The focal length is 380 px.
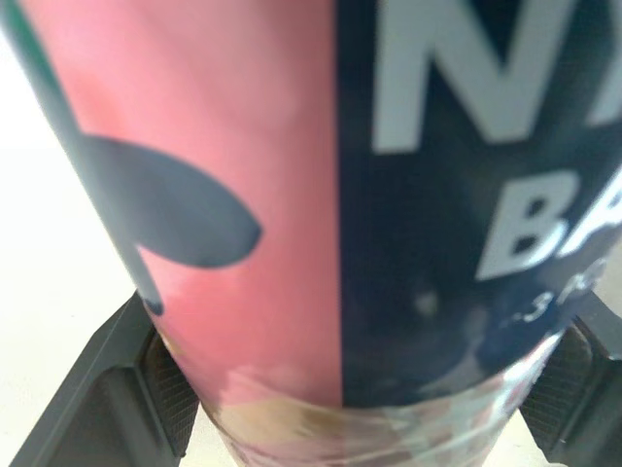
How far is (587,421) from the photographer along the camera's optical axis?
5.9 centimetres

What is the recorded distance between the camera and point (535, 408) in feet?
0.218

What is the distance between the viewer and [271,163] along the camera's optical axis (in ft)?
0.125

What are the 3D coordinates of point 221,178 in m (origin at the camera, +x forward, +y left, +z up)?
(0.040, 0.010, 0.006)

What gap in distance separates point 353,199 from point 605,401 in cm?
5.2

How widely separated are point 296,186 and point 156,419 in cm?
4.8

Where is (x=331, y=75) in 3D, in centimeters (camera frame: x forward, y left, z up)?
(3.3, -0.2, 1.4)

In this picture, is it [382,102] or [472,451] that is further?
[472,451]

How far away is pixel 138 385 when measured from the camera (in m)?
0.058

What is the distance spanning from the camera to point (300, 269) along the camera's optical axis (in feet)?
0.147

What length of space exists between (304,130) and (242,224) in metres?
0.013

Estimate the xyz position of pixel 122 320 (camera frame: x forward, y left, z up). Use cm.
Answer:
(6.3, 3.1, -1.4)

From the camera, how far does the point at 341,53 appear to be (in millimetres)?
32

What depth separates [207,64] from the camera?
3.4 centimetres

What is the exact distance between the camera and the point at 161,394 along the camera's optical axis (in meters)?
0.061

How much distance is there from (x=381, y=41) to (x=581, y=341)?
0.053 m

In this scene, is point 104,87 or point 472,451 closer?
point 104,87

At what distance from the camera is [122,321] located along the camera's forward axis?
2.47 inches

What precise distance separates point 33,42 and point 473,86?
44 millimetres
